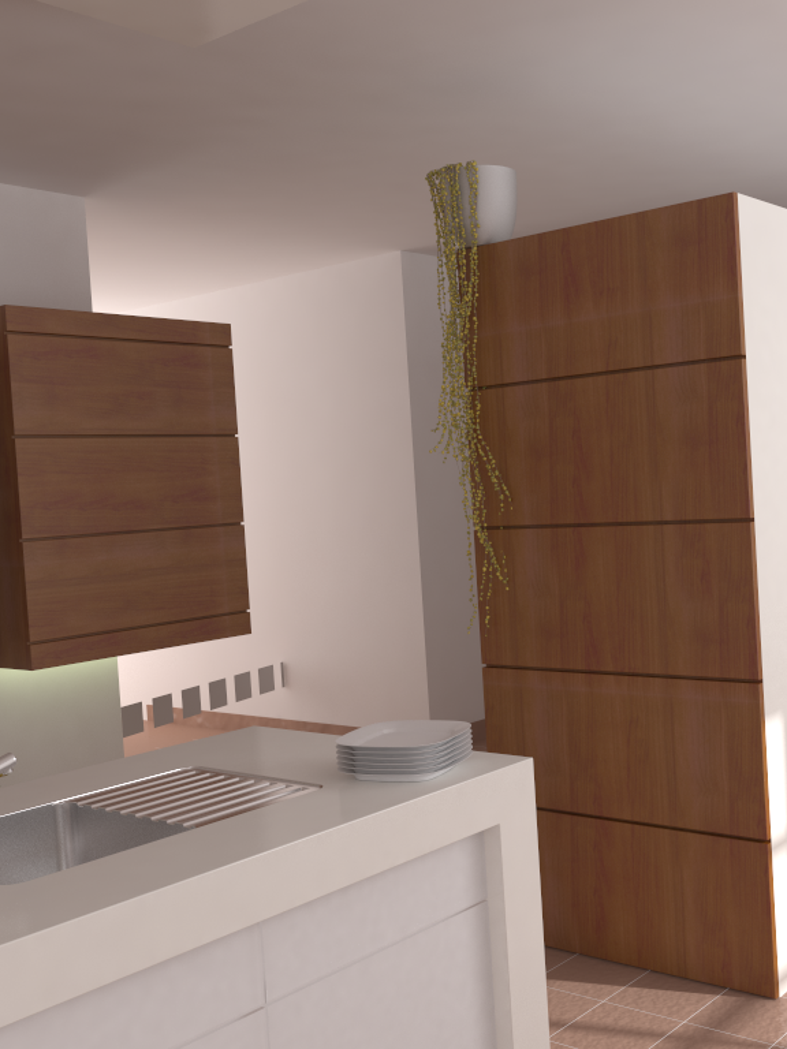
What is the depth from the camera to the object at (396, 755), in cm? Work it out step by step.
Edges: (337, 763), (471, 749)
Physical size across the view: about 25.1 cm
Size in pixels = sqrt((471 - 337)^2 + (763 - 749)^2) = 135 px
Focal length: about 1210 px
Depth = focal length * physical size / size in pixels = 1210 * 25.1 / 135 = 225.0 cm
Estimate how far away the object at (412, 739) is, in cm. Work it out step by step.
Edges: (336, 742), (471, 735)
Physical size across the view: about 25.1 cm
Size in pixels = sqrt((471 - 336)^2 + (742 - 735)^2) = 135 px
Depth = focal length * physical size / size in pixels = 1210 * 25.1 / 135 = 225.0 cm
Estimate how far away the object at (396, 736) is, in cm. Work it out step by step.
Edges: (338, 737), (470, 732)
Physical size across the view: about 24.5 cm
Size in pixels = sqrt((470 - 338)^2 + (737 - 732)^2) = 132 px
Depth = focal length * physical size / size in pixels = 1210 * 24.5 / 132 = 224.6 cm
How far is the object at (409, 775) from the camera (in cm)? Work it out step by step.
Edges: (351, 772), (468, 756)
Physical size across the view: about 22.0 cm
Size in pixels = sqrt((468 - 351)^2 + (772 - 756)^2) = 118 px
Depth = focal length * physical size / size in pixels = 1210 * 22.0 / 118 = 225.6 cm
